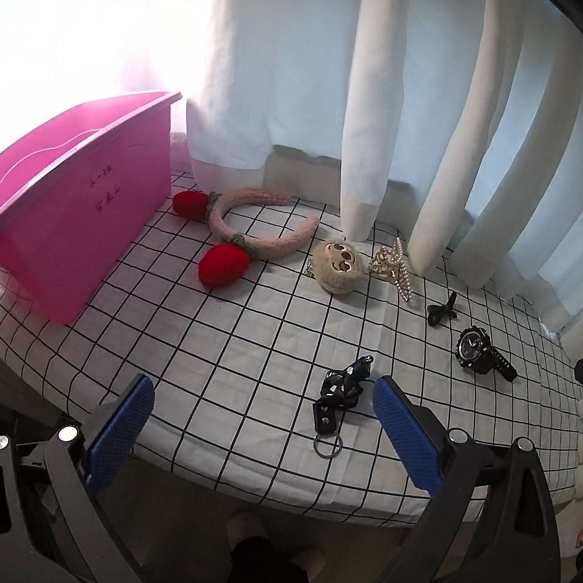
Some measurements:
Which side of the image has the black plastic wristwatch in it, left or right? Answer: right
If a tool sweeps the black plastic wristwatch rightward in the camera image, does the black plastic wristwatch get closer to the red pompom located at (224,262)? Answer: no
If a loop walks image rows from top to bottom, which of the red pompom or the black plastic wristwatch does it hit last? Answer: the black plastic wristwatch
